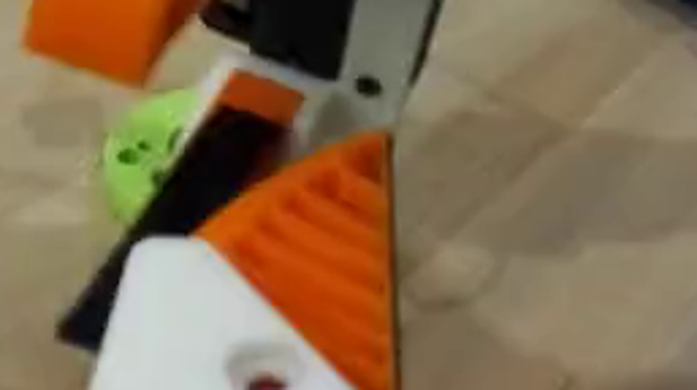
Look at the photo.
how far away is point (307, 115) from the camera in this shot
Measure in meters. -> 0.258 meters.
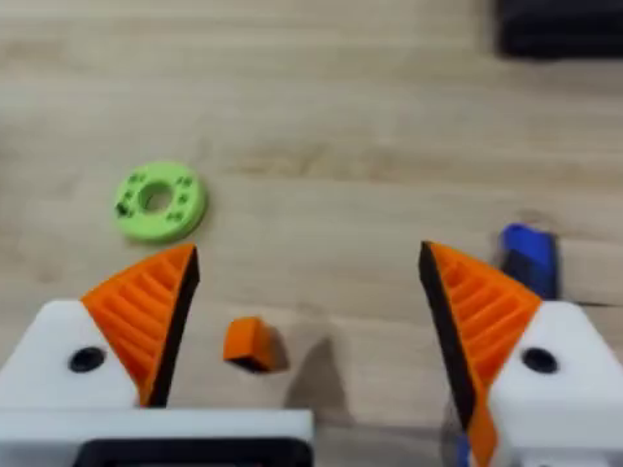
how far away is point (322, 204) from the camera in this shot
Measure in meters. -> 0.459 meters.
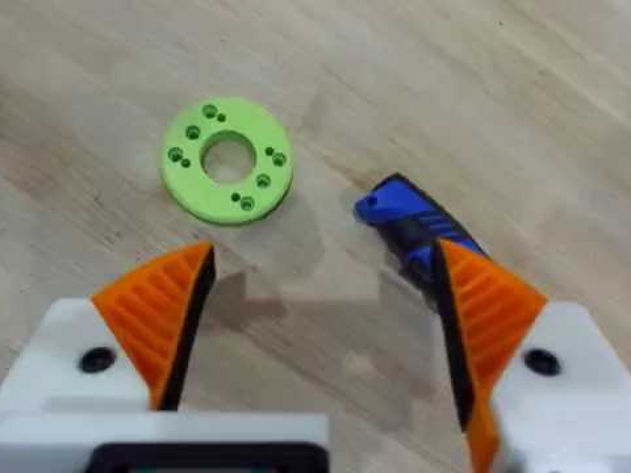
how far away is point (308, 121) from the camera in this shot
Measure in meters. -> 0.358 meters.
